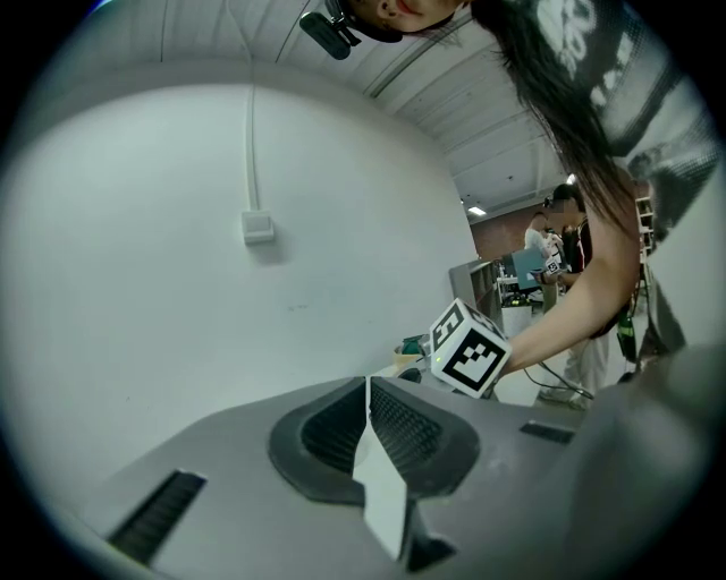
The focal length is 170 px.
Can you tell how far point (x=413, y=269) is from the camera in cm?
89.9
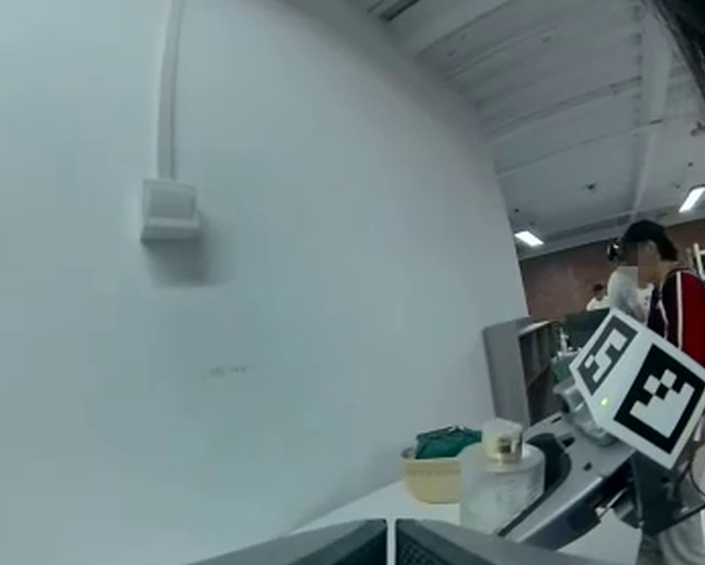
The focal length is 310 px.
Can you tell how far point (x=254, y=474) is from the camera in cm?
45.0
